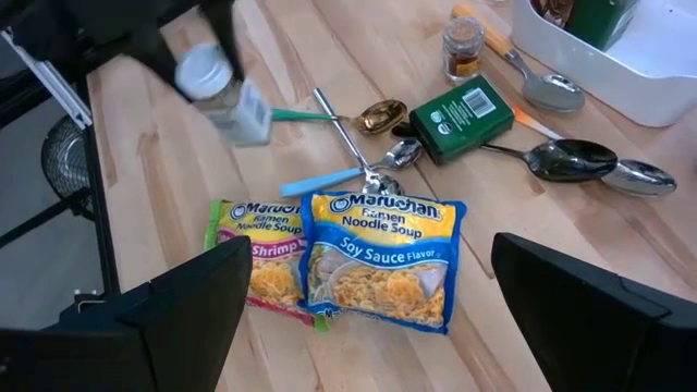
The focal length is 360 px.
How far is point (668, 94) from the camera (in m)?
0.280
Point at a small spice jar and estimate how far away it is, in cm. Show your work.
Position in the image: (463, 34)
Edge pixels: (443, 49), (480, 49)
Apparent span = 480 - 443 = 37 px
Physical span ≈ 3.5 cm
Distance = focal length × physical span / apparent span = 360 × 3.5 / 37 = 34.1 cm
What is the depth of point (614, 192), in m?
0.308
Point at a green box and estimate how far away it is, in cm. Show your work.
Position in the image: (465, 118)
Edge pixels: (421, 141), (502, 98)
Apparent span = √((502 - 421)² + (141 - 98)²) = 92 px
Physical span ≈ 8.4 cm
Distance = focal length × physical span / apparent span = 360 × 8.4 / 92 = 32.9 cm
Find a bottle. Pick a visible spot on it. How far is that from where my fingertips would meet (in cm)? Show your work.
Where the fingertips would meet: pixel (381, 254), depth ≈ 10.9 cm
Bottle: pixel (229, 99), depth ≈ 30.3 cm
Ahead = object depth - fingertip depth = 30.3 - 10.9 = 19.4 cm
Right of the fingertips ≈ -11.1 cm
Down from the fingertips ≈ -9.9 cm
Total distance = √(ahead² + right² + down²) = √(19.4² + (-11.1)² + (-9.9)²) = 24.4 cm
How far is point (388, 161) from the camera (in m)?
0.370
